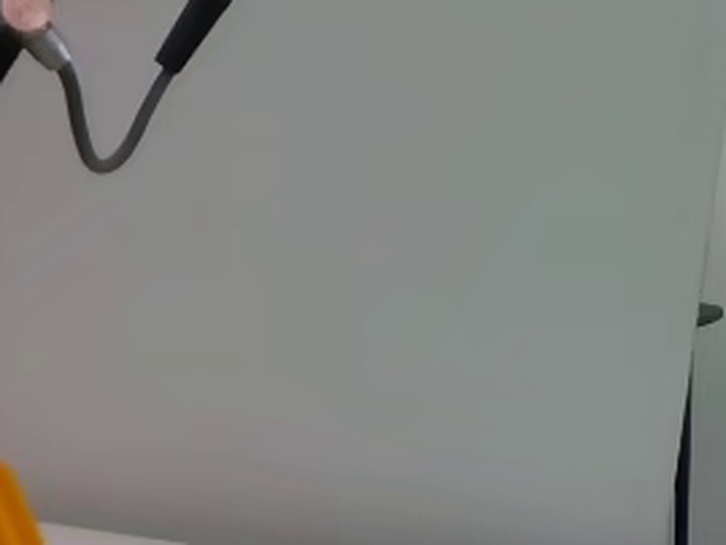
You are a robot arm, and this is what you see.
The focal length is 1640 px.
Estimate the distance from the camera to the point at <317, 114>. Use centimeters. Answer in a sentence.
The range from the camera to the point at <317, 114> is 85.4 cm.
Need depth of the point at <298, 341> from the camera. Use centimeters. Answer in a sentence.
Looking through the camera, the point at <298, 341> is about 86.4 cm away.
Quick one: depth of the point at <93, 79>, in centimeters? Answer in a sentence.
The camera depth at the point at <93, 79> is 87.9 cm.
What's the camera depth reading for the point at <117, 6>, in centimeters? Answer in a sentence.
The point at <117, 6> sits 87.4 cm from the camera.
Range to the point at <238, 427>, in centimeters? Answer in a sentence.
Relative to the camera, the point at <238, 427> sits at a depth of 87.4 cm.
